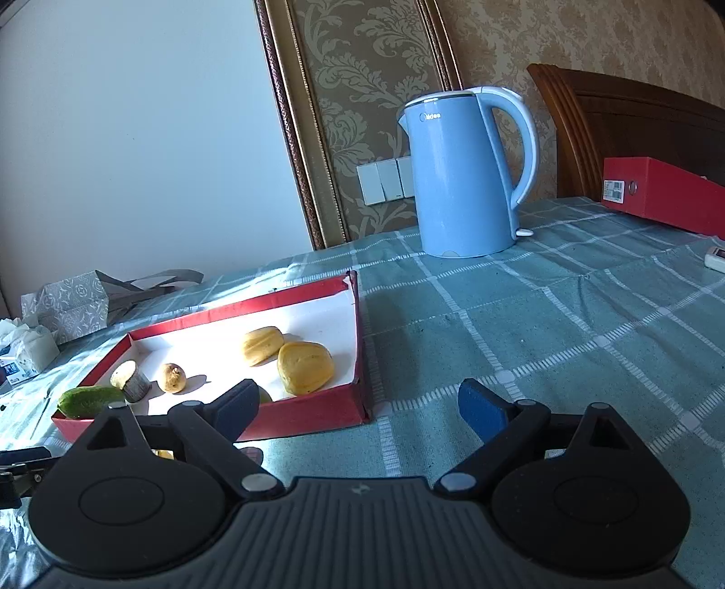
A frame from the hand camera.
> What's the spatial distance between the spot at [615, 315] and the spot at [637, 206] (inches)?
It's about 11.7 in.
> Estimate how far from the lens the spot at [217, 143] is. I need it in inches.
27.0 in or so.
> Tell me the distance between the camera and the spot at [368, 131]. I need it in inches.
Roughly 26.3 in from the viewpoint.
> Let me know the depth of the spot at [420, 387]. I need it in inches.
It's about 9.1 in away.
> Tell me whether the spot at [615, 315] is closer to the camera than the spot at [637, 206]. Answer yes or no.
yes
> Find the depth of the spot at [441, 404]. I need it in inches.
Approximately 8.2 in.
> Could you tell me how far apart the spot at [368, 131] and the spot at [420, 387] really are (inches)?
It comes to 24.1 in.
